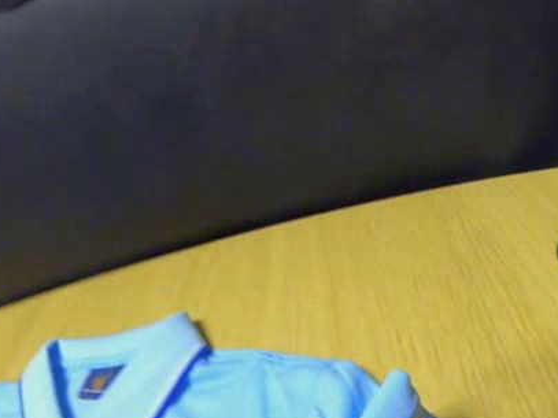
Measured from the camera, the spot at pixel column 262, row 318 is 0.278 metres away.
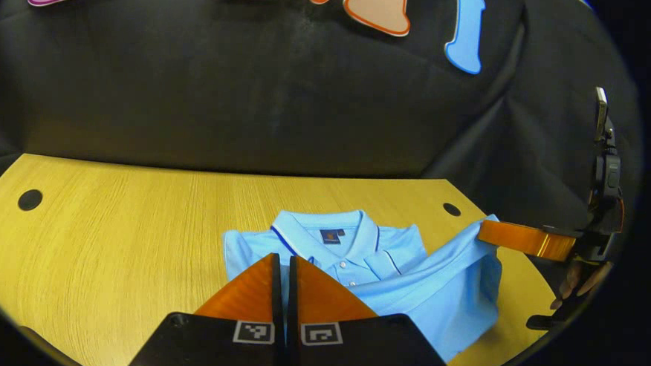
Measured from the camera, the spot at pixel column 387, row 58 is 0.322 metres away.
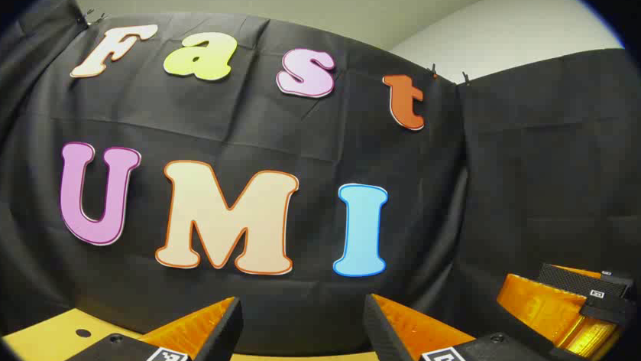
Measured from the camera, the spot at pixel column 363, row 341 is 0.556 metres away.
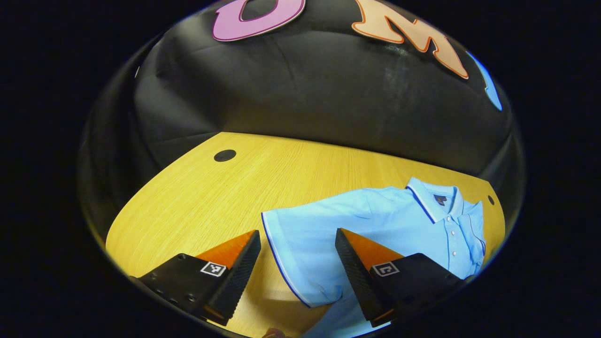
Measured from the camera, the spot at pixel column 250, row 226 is 0.161 metres away.
